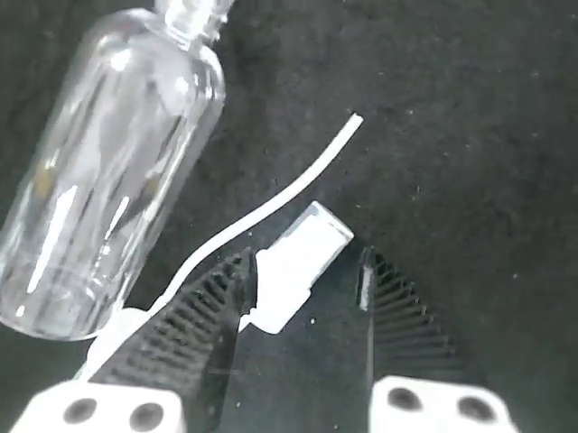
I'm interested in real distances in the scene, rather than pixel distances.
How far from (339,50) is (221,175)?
2.21 inches

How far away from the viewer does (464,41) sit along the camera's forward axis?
12.1cm

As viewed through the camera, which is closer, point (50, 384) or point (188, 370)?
point (188, 370)

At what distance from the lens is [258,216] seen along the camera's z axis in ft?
0.458

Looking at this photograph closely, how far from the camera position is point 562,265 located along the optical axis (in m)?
0.131

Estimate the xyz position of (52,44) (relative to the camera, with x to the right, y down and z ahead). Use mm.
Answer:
(-81, -57, 135)

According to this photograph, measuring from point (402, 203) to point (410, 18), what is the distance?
0.056m

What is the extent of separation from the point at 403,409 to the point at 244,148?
0.308ft

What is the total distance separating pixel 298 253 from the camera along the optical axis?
0.450 feet

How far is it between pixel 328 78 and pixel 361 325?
0.084 meters

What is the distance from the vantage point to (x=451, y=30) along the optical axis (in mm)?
121

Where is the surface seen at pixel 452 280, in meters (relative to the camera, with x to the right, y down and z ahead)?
(0.052, 0.021, 0.137)

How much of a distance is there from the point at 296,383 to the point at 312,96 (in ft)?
0.334

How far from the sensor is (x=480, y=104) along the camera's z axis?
0.125m

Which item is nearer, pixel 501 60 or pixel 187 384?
pixel 187 384

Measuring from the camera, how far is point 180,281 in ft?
0.489

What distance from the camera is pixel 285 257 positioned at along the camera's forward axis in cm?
13.7

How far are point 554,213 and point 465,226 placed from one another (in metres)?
0.027

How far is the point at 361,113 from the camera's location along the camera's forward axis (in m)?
0.131

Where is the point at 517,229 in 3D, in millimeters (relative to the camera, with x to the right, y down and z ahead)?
(71, 4, 131)
